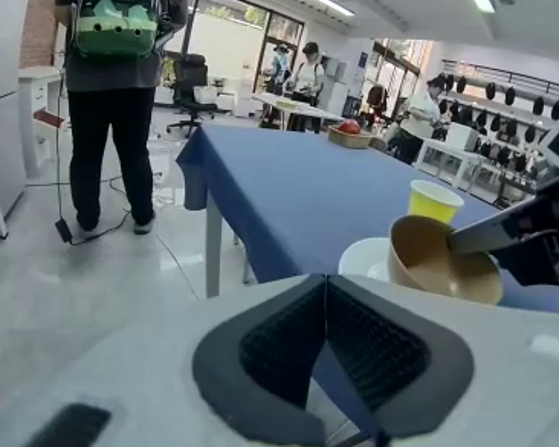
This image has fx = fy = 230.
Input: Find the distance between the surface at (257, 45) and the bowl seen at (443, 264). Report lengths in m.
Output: ~5.64 meters
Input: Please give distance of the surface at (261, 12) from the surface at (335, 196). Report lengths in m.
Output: ~5.62 meters
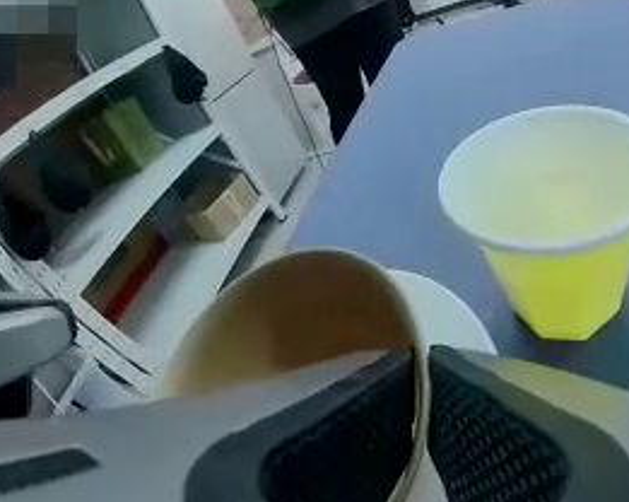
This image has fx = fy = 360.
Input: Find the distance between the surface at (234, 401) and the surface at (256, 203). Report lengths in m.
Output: ~1.76 meters
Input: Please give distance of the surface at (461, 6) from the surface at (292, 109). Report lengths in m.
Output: ~2.89 meters
